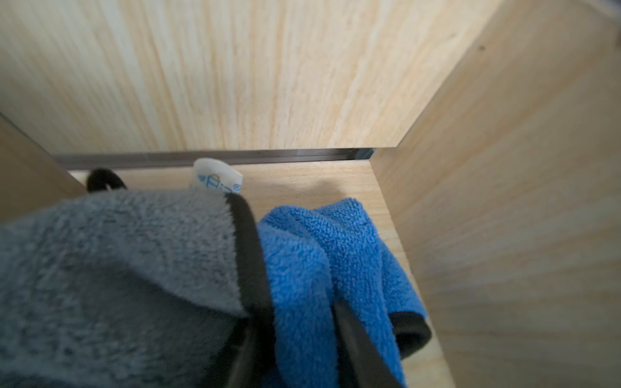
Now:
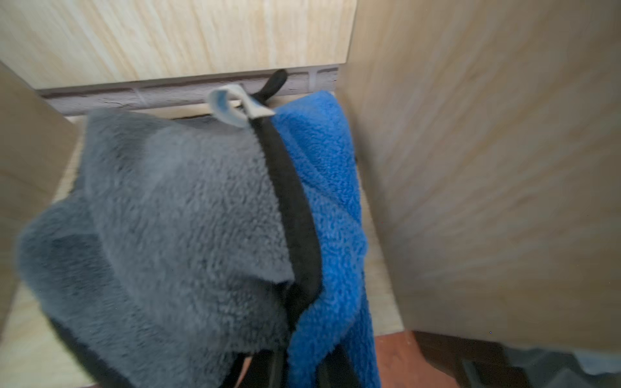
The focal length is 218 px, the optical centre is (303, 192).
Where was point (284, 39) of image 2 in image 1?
[351, 126]
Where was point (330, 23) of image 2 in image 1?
[396, 119]
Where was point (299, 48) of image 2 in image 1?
[362, 134]
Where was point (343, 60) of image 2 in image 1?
[395, 145]
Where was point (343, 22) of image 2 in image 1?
[408, 119]
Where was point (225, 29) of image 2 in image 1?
[299, 115]
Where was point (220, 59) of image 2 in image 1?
[283, 137]
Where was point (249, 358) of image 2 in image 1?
moved
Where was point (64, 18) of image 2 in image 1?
[125, 92]
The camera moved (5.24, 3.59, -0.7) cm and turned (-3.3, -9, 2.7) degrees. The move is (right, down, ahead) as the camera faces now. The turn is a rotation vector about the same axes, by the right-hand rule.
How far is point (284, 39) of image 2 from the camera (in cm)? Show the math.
Same point in image 1: (351, 126)
Lens distortion: small, but non-square pixels can throw off triangulation
Estimated depth: about 11.8 cm
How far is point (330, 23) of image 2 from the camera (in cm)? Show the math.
Same point in image 1: (396, 119)
Lens distortion: small, but non-square pixels can throw off triangulation
Estimated depth: about 11.4 cm
